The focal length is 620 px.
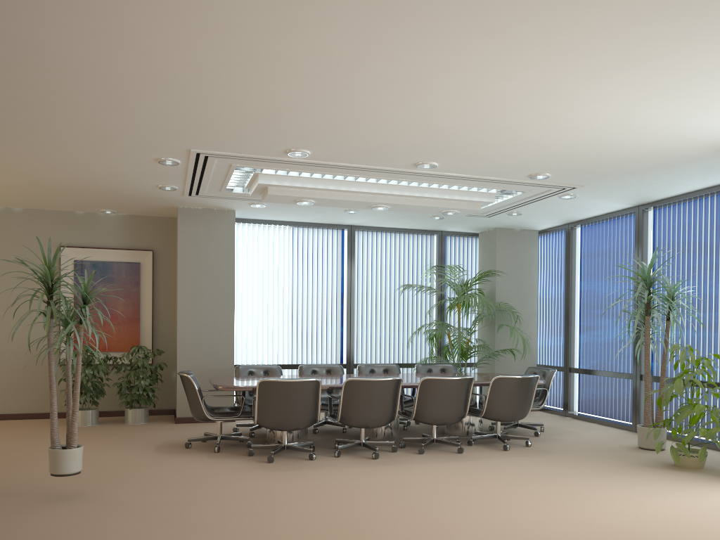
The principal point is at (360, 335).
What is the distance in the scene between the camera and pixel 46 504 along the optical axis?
185 inches

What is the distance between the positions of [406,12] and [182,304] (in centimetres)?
619

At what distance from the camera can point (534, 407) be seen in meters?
7.92

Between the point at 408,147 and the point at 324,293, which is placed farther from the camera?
the point at 324,293

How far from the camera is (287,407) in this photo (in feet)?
20.3

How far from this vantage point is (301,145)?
5.73m

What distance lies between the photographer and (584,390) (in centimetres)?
958

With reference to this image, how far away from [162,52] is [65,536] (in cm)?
312

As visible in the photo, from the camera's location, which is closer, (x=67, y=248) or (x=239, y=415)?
(x=239, y=415)

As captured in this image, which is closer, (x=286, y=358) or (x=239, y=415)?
(x=239, y=415)

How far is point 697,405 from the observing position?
5.87 meters

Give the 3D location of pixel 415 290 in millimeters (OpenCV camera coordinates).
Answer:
(888, -730, 9855)

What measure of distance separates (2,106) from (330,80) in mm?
2615

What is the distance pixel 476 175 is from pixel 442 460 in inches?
121

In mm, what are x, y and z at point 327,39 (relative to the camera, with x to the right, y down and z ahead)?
(-191, -1728, 3616)

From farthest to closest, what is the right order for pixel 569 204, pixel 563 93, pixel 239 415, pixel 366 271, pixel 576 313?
pixel 366 271
pixel 576 313
pixel 569 204
pixel 239 415
pixel 563 93

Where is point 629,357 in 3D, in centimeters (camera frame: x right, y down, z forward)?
(376, 30, 865)

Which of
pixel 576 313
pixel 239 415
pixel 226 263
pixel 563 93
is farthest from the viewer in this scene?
pixel 576 313

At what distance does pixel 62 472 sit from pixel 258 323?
520 cm

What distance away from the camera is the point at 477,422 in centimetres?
785

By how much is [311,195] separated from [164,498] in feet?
12.3

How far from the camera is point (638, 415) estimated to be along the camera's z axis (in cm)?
827

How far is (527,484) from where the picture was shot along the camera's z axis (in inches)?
216
